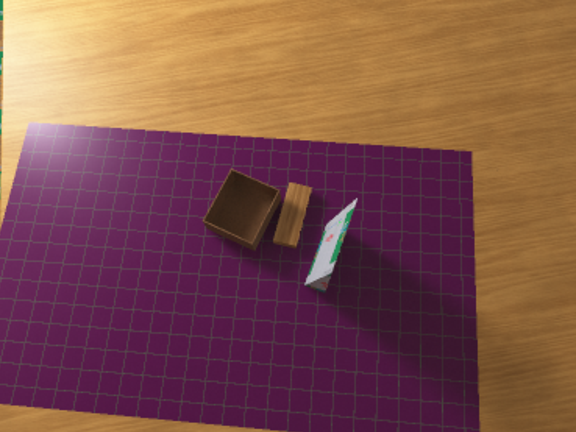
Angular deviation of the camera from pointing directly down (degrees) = 17
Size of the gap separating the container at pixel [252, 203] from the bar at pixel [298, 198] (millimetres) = 6
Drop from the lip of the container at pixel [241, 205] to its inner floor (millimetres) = 35
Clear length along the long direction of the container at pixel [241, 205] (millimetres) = 75
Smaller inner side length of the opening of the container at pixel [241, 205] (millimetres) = 67
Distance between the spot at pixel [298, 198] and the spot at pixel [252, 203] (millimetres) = 64
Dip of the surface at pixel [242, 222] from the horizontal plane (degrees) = 0
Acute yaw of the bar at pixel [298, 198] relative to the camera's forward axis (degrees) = 19
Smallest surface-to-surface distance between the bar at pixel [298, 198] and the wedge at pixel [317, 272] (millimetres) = 26
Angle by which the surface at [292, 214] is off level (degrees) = 0
